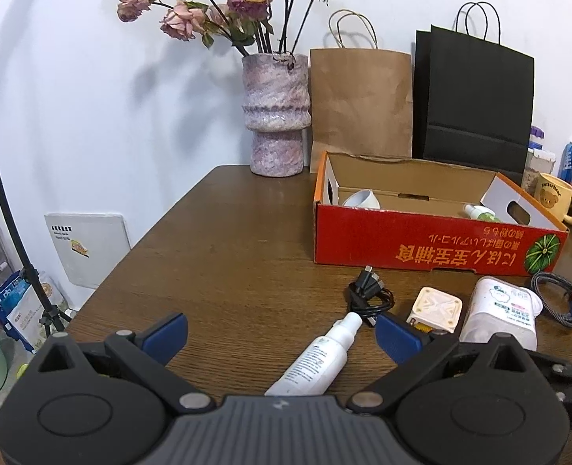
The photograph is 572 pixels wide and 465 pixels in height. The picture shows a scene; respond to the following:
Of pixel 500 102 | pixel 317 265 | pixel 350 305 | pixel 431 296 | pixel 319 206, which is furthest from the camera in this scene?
pixel 500 102

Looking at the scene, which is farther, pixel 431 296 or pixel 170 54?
pixel 170 54

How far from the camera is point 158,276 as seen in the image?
0.300 m

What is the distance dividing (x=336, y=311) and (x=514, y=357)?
189 millimetres

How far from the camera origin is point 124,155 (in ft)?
2.349

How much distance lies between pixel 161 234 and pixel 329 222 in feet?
0.773

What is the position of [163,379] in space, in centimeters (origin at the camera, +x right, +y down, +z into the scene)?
(-3.2, 3.8, 6.4)

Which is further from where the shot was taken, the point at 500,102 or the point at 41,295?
the point at 41,295

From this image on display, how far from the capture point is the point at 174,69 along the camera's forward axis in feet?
1.955

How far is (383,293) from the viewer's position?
0.262 m

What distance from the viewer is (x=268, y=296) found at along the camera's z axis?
10.75 inches

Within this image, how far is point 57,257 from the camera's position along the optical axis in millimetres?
953

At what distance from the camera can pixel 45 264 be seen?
3.255ft

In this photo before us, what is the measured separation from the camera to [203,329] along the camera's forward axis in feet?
0.774

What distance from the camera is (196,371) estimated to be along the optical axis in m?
0.197

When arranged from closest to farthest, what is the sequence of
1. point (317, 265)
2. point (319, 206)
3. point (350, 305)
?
1. point (350, 305)
2. point (319, 206)
3. point (317, 265)

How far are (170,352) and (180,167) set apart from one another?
26.83 inches

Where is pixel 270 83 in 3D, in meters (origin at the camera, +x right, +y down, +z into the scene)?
(-0.027, -0.266, 0.476)

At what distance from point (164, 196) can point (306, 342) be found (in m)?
0.671

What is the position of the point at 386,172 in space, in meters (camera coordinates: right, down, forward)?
(0.173, -0.104, 0.479)

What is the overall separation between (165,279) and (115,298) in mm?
60

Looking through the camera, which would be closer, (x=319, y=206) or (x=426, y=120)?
(x=319, y=206)

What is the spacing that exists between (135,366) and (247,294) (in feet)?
0.687
